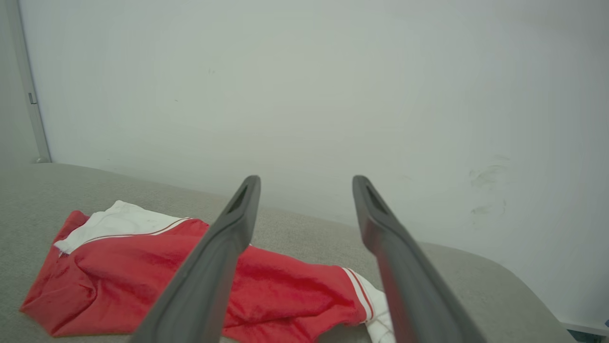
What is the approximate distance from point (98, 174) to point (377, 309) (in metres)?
0.62

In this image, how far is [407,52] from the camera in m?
0.51

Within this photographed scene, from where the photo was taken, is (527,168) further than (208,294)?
Yes

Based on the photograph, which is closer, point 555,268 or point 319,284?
point 319,284

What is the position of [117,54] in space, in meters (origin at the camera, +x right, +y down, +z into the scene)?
(-0.520, -0.322, 0.628)

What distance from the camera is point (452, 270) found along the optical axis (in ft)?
1.22

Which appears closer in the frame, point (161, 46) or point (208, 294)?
point (208, 294)

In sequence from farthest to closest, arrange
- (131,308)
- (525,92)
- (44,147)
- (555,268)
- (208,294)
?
(44,147) > (555,268) > (525,92) > (131,308) > (208,294)

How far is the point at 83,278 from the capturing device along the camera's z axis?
0.731 ft

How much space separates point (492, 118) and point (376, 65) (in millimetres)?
290

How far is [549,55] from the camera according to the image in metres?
0.46

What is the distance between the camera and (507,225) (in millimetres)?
580

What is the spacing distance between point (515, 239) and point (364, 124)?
50.3 centimetres

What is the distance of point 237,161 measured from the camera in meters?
0.66

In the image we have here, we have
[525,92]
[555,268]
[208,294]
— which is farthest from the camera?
[555,268]

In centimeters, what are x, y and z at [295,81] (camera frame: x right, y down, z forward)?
(-2.0, -21.5, 56.8)

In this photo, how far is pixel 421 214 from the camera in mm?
612

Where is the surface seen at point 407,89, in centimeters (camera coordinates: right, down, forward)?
(24.0, -18.4, 53.0)

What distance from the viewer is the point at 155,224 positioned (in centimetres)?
34.8

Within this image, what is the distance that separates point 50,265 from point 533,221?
0.93 meters

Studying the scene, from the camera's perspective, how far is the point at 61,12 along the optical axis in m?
0.62

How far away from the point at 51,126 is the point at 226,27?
0.72 meters

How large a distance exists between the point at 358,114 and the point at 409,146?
0.485ft
